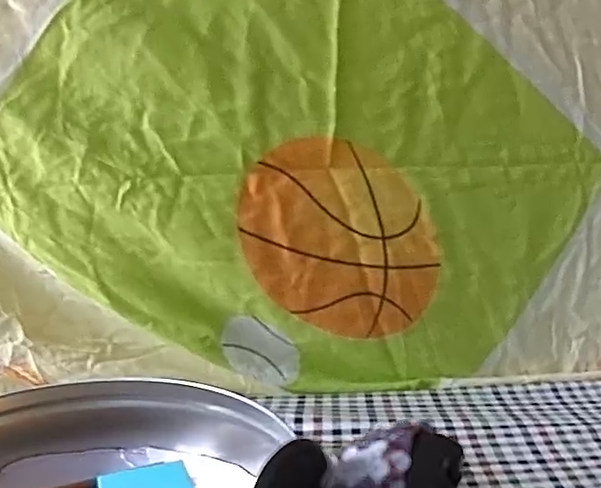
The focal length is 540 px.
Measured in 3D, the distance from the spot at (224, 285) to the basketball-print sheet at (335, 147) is 5.3 inches.
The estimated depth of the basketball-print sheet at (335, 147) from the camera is 15.4 inches.
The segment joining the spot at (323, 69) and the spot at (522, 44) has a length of 6.3 inches.
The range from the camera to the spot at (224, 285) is 16.2 inches.
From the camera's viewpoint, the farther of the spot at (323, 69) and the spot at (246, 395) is the spot at (246, 395).
